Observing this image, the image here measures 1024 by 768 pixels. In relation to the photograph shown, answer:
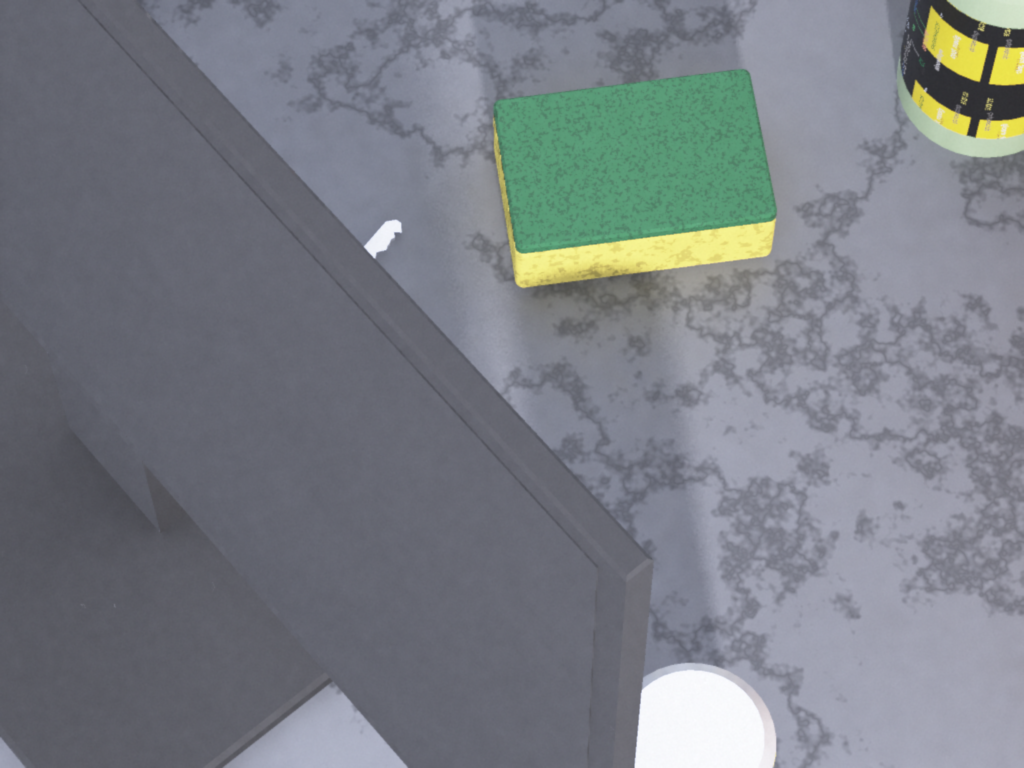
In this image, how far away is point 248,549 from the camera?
1076mm

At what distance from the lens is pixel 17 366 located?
127.9 centimetres

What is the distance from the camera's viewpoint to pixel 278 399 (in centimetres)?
91.0

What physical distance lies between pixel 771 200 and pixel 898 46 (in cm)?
10.8

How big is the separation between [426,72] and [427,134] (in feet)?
0.090

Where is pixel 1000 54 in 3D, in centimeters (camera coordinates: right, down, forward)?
(17.8, -12.0, 125.4)

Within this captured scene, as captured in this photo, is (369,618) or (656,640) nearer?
(369,618)

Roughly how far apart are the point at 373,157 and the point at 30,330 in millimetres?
217

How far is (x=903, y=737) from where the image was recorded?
1.228 m

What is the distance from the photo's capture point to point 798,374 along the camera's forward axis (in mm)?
1287

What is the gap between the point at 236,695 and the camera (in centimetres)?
122.5

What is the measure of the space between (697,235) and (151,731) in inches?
10.77

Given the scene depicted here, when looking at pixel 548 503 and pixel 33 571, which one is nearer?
pixel 548 503

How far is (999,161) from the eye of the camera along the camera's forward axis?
4.345ft

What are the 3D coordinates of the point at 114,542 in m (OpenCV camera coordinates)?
(-0.145, 0.058, 1.249)

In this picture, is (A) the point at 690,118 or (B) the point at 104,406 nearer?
(B) the point at 104,406

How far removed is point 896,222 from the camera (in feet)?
4.310
